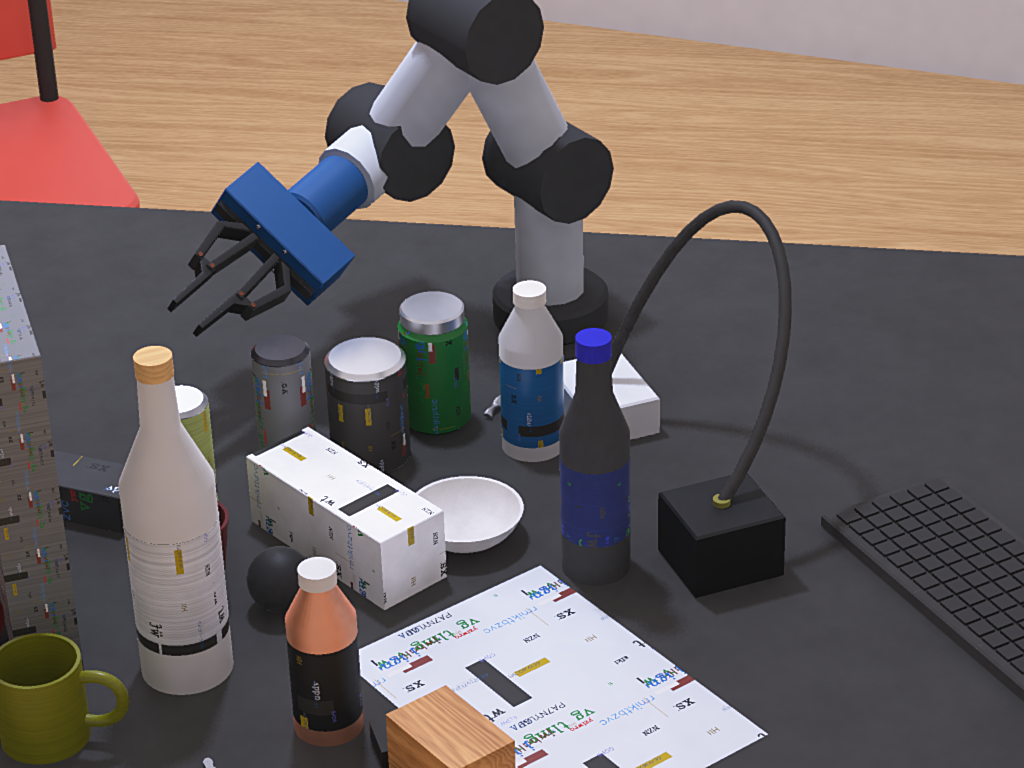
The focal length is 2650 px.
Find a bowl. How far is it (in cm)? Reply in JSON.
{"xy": [474, 511], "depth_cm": 237.6}
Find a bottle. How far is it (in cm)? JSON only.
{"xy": [323, 658], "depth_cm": 206.4}
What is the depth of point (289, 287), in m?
2.448
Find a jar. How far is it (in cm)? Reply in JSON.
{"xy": [436, 362], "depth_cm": 244.8}
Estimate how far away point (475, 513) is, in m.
2.375
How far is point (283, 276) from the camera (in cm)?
245.2
